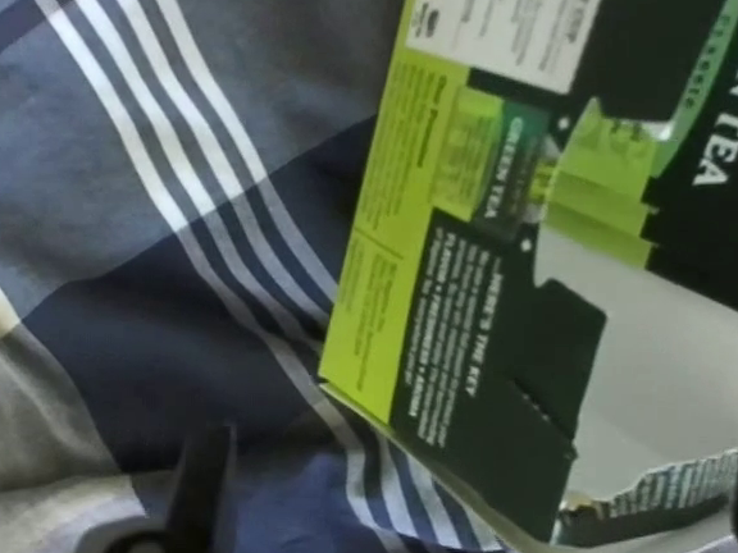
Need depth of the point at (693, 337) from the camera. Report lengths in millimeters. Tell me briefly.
About 184 mm from the camera.
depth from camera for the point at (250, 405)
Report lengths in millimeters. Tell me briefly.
Close to 272 mm.
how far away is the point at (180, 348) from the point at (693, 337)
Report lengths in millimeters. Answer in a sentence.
It comes to 151 mm.
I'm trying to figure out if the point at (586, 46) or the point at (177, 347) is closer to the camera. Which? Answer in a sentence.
The point at (586, 46) is closer to the camera.
